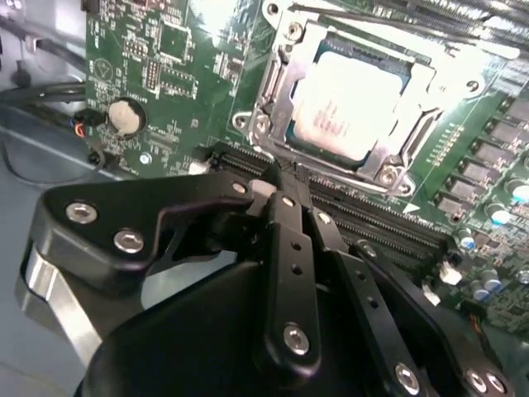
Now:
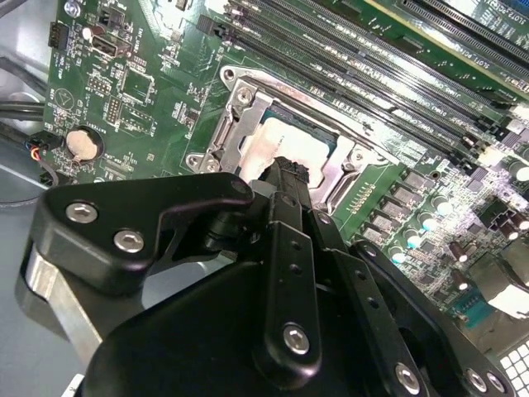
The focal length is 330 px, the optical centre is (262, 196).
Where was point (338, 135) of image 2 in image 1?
[412, 63]
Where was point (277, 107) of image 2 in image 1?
[333, 40]
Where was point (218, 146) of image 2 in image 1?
[267, 98]
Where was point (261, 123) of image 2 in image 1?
[315, 62]
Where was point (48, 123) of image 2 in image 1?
[91, 99]
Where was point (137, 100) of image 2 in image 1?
[175, 59]
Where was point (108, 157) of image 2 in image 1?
[152, 129]
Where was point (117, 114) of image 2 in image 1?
[156, 78]
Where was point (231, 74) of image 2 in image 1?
[275, 9]
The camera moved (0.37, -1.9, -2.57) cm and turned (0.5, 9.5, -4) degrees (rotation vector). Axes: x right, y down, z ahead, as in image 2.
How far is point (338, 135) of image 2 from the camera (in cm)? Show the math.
In image 1: (412, 63)
Lens distortion: small
Without the rotation = (412, 63) rotated by (-0.5, -9.5, 4) degrees = (358, 82)
Parallax in y = 82 - 135 = -53 px
Pixels from centre = 82 - 196 = -114 px
Depth = (focal length · move down - pixels from centre · move ahead) / parallax = (330 · (-1.9) - (-114) · (-2.57)) / (-53) = (-627 - 292.98) / (-53) = -919.98 / (-53) = 17.4 cm
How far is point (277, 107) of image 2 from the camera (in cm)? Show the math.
In image 1: (333, 40)
Lens distortion: small
Without the rotation = (333, 40) rotated by (-0.5, -9.5, 4) degrees = (287, 50)
Parallax in y = 50 - 107 = -57 px
Pixels from centre = 50 - 196 = -146 px
Depth = (focal length · move down - pixels from centre · move ahead) / parallax = (330 · (-1.9) - (-146) · (-2.57)) / (-57) = (-627 - 375.22) / (-57) = -1002.22 / (-57) = 17.6 cm
